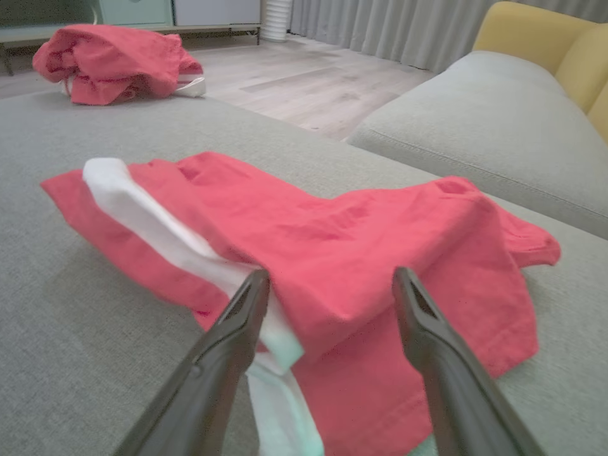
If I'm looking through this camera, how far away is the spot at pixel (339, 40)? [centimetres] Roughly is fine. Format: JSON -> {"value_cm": 364}
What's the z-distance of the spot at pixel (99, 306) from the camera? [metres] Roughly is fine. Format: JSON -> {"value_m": 0.17}
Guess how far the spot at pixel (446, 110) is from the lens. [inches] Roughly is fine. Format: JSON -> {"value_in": 25}
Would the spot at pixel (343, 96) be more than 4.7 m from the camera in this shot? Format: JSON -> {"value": false}
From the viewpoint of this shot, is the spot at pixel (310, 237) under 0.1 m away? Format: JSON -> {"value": false}
